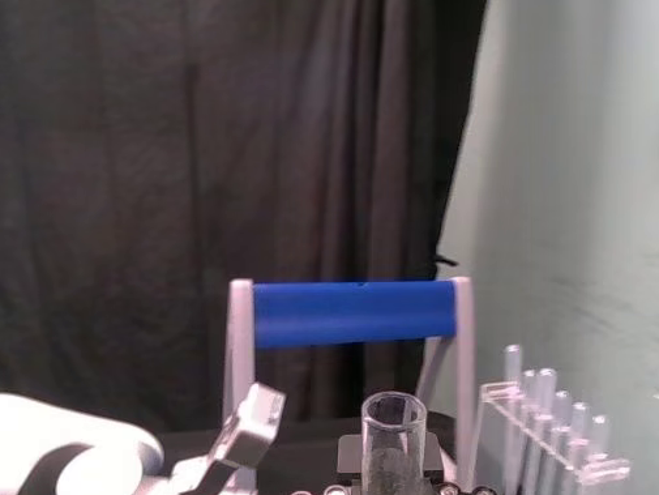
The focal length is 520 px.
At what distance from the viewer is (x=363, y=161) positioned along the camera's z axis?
1.01m

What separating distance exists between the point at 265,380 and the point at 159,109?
66.5cm

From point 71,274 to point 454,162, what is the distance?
94.6cm

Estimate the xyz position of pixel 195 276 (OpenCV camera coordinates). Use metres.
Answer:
(-0.321, 0.070, 1.247)

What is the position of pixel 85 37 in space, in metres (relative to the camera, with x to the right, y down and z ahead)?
(-0.534, -0.460, 1.170)

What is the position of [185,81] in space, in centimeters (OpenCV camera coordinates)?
(-31.9, -36.8, 117.6)

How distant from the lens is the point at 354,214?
1061 mm

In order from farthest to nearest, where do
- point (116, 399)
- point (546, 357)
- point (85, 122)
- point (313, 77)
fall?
point (116, 399) → point (85, 122) → point (313, 77) → point (546, 357)

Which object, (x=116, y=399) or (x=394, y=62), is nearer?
(x=394, y=62)

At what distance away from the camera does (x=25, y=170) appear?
1.22m

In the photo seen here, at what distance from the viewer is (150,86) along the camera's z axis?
1.18 meters

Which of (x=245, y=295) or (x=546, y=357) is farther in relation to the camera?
(x=546, y=357)

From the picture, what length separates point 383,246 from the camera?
93.3 centimetres

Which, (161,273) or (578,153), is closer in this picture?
(578,153)

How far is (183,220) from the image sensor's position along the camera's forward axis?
1228 millimetres

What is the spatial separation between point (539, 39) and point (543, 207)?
0.35 m

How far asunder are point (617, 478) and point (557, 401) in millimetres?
77

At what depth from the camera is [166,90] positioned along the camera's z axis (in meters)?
1.18

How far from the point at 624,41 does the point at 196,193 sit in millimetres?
910

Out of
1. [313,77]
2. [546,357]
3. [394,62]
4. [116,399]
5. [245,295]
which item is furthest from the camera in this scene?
[116,399]

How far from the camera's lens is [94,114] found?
3.927 feet

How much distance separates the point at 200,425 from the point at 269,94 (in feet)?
2.73

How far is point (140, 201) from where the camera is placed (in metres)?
1.23
